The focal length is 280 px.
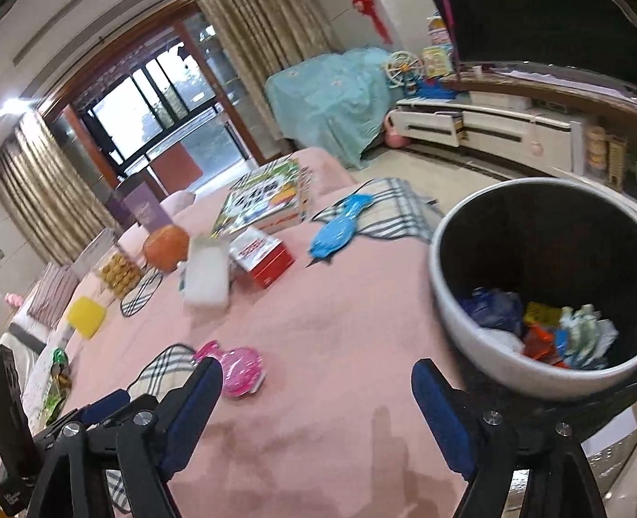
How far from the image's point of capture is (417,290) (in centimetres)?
20.2

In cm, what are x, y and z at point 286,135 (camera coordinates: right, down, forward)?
(-27.6, -107.9, 227.9)

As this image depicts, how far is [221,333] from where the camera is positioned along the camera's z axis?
0.896 feet

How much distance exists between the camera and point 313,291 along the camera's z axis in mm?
259

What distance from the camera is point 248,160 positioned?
355.3 centimetres

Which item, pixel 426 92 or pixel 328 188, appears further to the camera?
pixel 426 92

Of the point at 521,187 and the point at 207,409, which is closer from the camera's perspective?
the point at 207,409

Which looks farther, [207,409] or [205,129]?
[205,129]

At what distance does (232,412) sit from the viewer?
0.19m

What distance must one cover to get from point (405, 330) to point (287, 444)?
111 mm

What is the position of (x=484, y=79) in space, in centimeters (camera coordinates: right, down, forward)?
(73.0, -81.7, 89.4)

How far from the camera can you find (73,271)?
189.1 centimetres

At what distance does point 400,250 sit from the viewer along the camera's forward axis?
9.70 inches

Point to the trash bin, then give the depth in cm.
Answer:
(459, 337), 14.6 cm

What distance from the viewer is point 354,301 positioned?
226mm

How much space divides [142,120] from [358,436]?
4343 mm

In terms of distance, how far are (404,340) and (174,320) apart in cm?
29.7

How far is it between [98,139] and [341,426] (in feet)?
13.98
